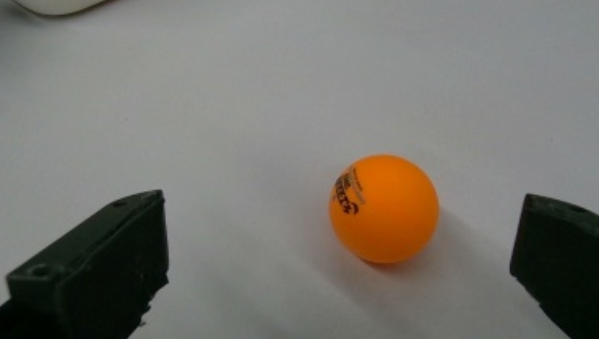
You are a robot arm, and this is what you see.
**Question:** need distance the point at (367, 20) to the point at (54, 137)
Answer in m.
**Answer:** 0.212 m

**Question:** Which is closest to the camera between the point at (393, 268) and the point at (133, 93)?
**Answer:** The point at (393, 268) sits closer.

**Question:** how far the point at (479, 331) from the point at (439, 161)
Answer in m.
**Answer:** Best guess: 0.077 m.

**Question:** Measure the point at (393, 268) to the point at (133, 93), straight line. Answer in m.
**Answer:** About 0.180 m apart.

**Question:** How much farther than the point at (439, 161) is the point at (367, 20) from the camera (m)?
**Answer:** 0.083 m, approximately.

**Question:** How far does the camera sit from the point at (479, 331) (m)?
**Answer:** 0.120 m or so.

